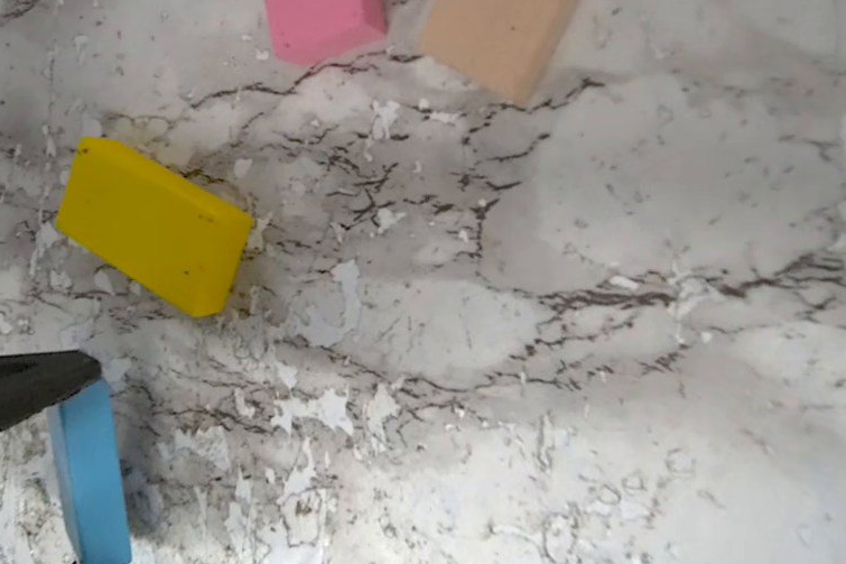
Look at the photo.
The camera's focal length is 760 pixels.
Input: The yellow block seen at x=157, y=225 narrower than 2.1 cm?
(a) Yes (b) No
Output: b
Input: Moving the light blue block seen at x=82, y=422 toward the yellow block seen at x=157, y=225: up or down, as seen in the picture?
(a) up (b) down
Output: a
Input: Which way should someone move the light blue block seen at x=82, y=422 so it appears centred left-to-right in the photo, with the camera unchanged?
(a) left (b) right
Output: b
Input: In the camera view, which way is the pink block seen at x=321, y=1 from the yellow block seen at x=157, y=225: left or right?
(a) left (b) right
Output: b
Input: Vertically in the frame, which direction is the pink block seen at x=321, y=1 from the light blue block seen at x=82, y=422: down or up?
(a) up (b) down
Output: a
